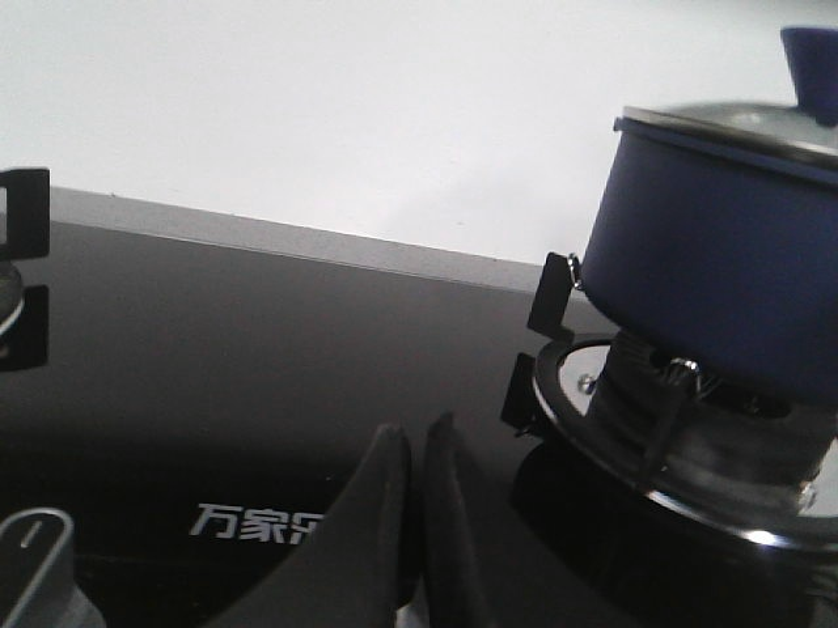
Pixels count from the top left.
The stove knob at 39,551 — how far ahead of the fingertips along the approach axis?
1.5 cm.
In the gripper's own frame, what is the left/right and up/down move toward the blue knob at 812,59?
Right 16.5 cm, then up 6.6 cm.
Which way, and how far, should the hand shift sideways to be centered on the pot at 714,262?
Right 11.3 cm.
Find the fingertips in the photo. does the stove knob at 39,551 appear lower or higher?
Lower.
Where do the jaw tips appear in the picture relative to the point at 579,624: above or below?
Above.
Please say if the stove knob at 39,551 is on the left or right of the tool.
Left.
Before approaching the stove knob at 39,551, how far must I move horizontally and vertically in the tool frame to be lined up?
Left 8.1 cm, then down 3.0 cm.
